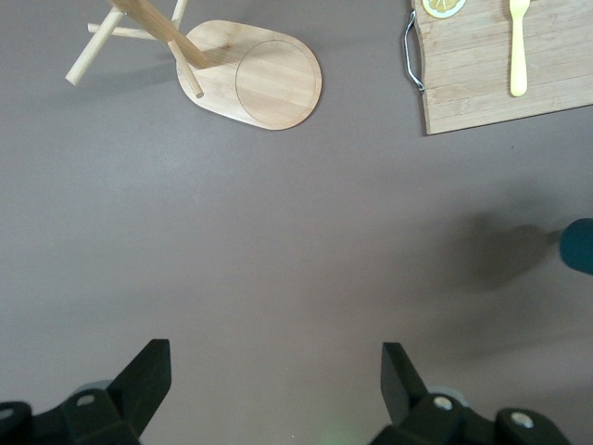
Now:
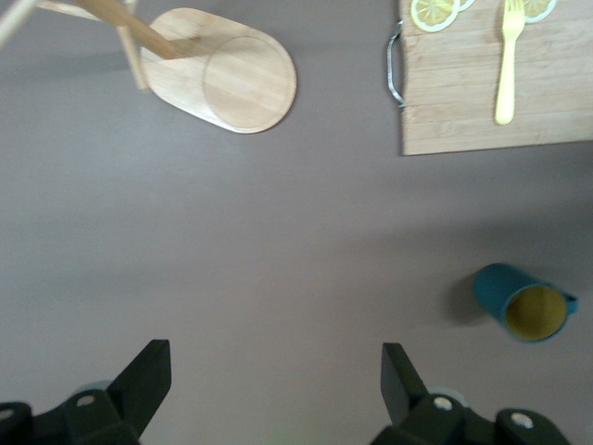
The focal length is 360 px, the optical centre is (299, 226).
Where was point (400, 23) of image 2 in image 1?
[413, 13]
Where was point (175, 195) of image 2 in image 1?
[217, 194]
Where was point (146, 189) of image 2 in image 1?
[190, 191]
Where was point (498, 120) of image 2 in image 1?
[513, 92]
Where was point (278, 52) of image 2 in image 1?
[302, 51]
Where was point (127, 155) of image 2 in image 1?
[169, 161]
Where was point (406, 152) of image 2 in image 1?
[429, 132]
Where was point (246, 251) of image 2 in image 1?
[288, 240]
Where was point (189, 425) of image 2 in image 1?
[246, 412]
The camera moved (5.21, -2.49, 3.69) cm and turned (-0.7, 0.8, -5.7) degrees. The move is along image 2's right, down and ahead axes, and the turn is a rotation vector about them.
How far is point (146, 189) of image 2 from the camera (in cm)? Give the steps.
Same point in image 1: (190, 191)
Lens distortion: small
Without the rotation = (190, 191) rotated by (0.7, -0.8, 5.7) degrees = (189, 175)
Disparity in x = 189 - 146 = 43 px
Pixels from centre = 189 - 299 = -110 px
Depth = (focal length * move right - pixels from centre * move ahead) / disparity = (360 * 5.21 - (-110) * 3.69) / 43 = (1875.6 - (-405.9)) / 43 = 2281.5 / 43 = 53.1 cm
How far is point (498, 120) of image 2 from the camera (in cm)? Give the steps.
Same point in image 1: (513, 92)
Lens distortion: small
Without the rotation = (513, 92) rotated by (0.7, -0.8, 5.7) degrees = (520, 110)
Disparity in x = 520 - 498 = 22 px
Pixels from centre = 520 - 299 = 221 px
Depth = (focal length * move right - pixels from centre * move ahead) / disparity = (360 * 5.21 - 221 * 3.69) / 22 = (1875.6 - 815.49) / 22 = 1060.11 / 22 = 48.2 cm
